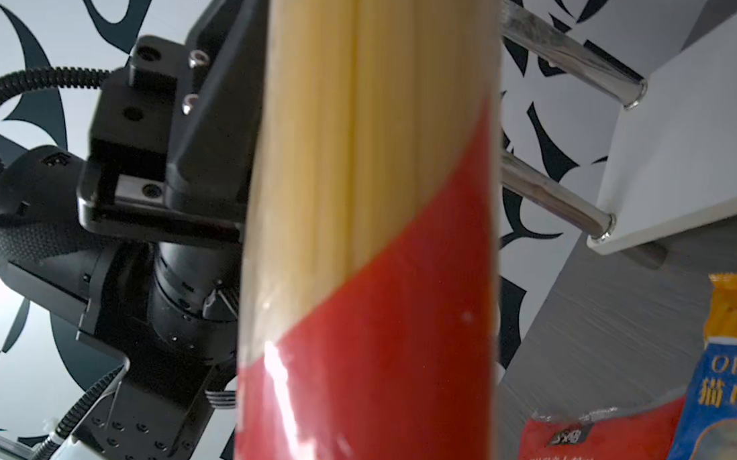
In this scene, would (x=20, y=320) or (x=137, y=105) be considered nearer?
(x=137, y=105)

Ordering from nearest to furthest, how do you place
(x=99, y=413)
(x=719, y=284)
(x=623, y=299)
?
1. (x=99, y=413)
2. (x=719, y=284)
3. (x=623, y=299)

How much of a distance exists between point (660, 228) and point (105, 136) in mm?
407

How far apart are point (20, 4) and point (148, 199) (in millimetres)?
630

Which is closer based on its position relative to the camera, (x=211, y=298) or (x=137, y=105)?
(x=137, y=105)

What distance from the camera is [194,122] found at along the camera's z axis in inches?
4.61

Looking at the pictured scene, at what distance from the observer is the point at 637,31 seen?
637mm

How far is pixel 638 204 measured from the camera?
0.414 m

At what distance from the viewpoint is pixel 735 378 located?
273 mm

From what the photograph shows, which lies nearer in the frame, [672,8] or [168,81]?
[168,81]

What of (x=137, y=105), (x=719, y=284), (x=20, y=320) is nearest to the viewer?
(x=137, y=105)

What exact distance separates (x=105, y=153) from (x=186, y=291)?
0.063m

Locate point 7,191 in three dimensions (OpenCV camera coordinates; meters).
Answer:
(-0.158, -0.015, 0.198)

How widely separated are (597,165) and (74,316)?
658 mm

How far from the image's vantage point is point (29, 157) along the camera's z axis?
0.675ft

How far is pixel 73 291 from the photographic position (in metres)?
0.221

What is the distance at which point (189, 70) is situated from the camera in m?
0.140

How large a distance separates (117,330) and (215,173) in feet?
0.488

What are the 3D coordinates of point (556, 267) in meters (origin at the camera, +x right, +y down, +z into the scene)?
(0.278, 0.053, 0.670)

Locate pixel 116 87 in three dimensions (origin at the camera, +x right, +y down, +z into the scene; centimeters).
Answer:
(-8.5, -4.4, 15.4)

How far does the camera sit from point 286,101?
6.4cm

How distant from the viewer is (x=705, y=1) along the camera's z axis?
63.7 cm
